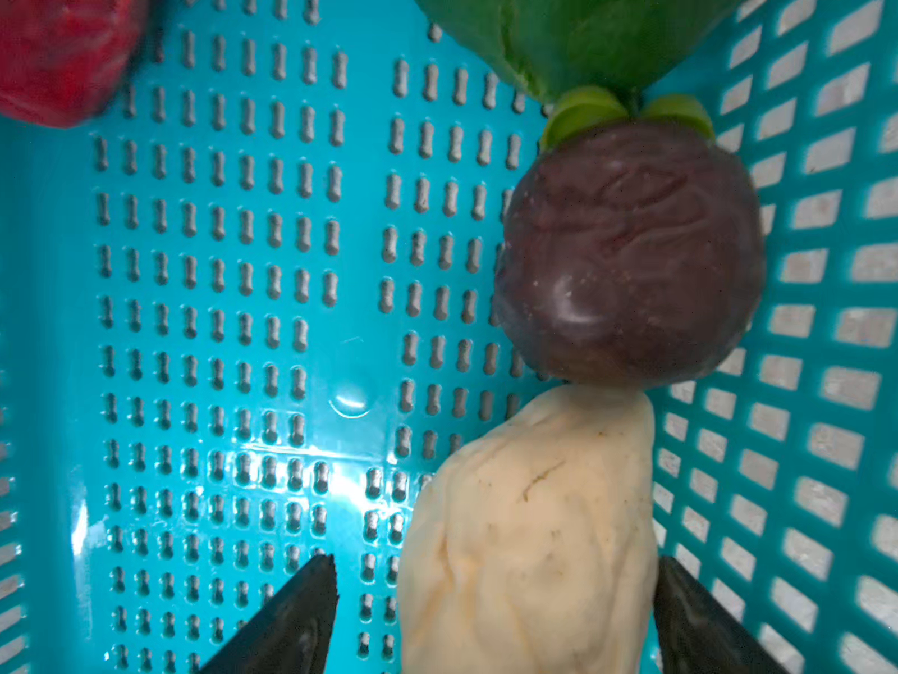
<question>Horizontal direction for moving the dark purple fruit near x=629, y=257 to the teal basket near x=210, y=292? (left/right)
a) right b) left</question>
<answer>b)</answer>
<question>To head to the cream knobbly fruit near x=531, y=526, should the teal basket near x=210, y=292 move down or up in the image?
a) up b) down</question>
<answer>b)</answer>
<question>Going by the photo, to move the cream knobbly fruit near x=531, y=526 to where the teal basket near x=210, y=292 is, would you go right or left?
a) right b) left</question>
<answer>b)</answer>
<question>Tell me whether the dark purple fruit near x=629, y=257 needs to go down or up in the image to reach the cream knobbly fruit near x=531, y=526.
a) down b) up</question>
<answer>a)</answer>
